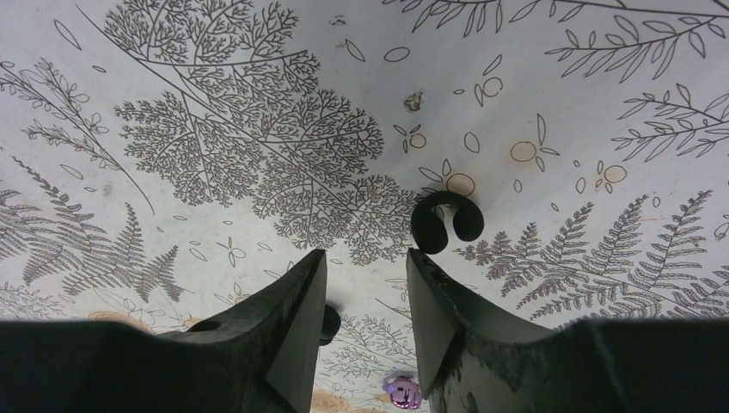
<question>In three-dimensional space, how far apart are the spot at (452,20) and the spot at (549,20)? A rough figure will do. Say it as you would aloud.</question>
<answer>one inch</answer>
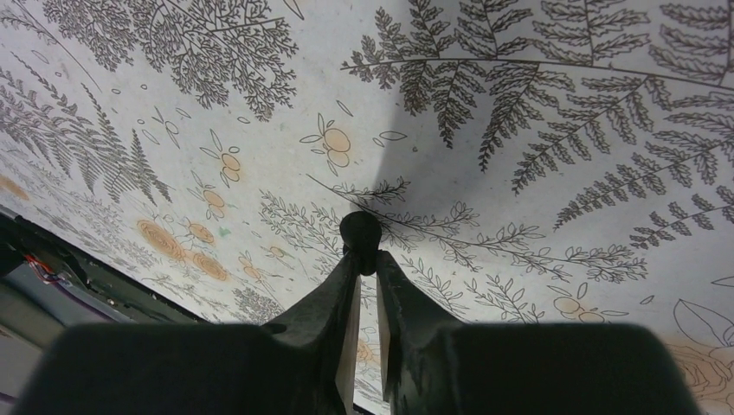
<question>In three-dimensional space, how far apart are the spot at (484,209) and the spot at (421,47)? A rough figure will do. Say it as you would aloud.</question>
<answer>two inches</answer>
